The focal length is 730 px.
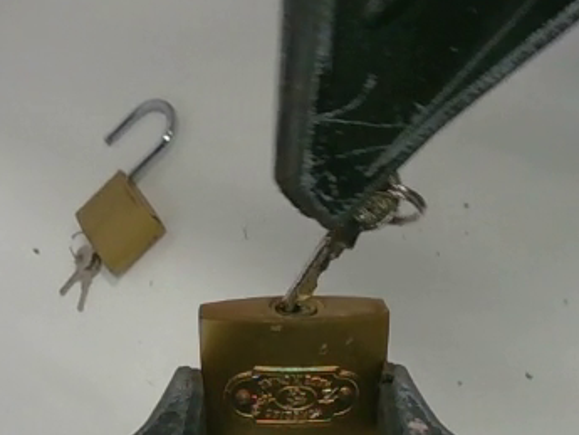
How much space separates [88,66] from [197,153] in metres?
0.157

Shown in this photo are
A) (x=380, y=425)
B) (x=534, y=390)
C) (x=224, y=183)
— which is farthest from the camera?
(x=224, y=183)

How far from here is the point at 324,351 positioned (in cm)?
13.7

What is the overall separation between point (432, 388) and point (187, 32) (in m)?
0.350

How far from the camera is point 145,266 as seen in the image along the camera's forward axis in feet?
1.752

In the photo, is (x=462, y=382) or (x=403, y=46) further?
(x=462, y=382)

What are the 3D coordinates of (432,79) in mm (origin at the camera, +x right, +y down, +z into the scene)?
(26, -25, 134)

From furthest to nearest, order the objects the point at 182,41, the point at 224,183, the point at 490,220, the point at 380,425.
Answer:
1. the point at 182,41
2. the point at 224,183
3. the point at 490,220
4. the point at 380,425

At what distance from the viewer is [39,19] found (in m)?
0.689

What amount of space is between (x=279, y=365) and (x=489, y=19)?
74mm

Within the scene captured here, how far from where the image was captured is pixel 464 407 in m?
0.401

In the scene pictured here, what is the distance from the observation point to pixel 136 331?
0.515 m

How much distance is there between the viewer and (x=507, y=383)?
0.396 metres

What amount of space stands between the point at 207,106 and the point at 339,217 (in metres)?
0.442

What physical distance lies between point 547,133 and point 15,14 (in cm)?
51.2

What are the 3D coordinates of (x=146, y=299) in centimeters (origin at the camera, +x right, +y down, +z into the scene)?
(-10.2, 6.0, 52.3)

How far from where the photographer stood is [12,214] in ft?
2.010

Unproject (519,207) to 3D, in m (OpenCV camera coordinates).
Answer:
(0.137, -0.005, 0.430)

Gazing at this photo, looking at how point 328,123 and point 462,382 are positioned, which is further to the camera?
point 462,382

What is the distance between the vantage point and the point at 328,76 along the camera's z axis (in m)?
0.127

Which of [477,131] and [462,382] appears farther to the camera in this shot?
[477,131]

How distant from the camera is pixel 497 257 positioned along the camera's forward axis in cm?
42.5
